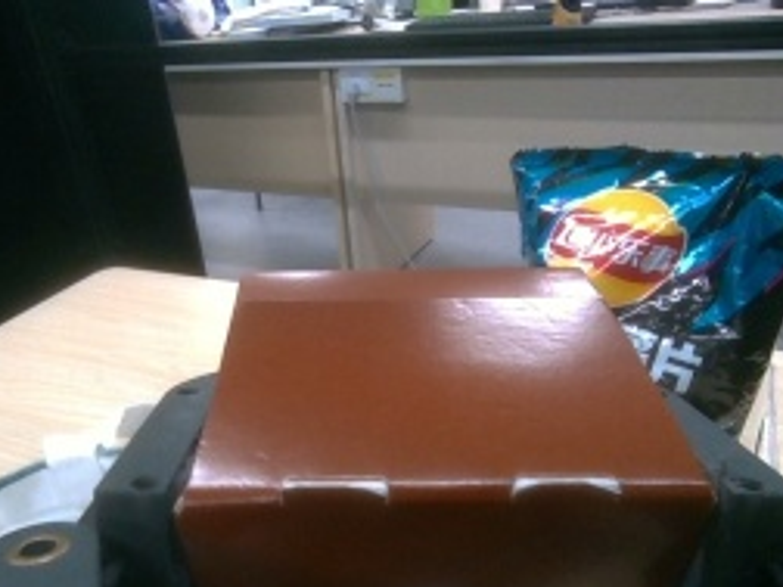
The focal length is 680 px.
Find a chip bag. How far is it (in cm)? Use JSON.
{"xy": [678, 225], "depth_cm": 30.1}
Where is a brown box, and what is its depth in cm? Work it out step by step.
Location: (445, 507)
Endpoints: (181, 507), (709, 507)
Size in pixels = 709 - 181 = 528 px
Real size: about 5.3 cm
Distance from the camera = focal length * real size / size in pixels = 680 * 5.3 / 528 = 6.8 cm
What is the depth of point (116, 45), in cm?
136.8
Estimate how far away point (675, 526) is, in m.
0.07
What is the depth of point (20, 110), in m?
1.48
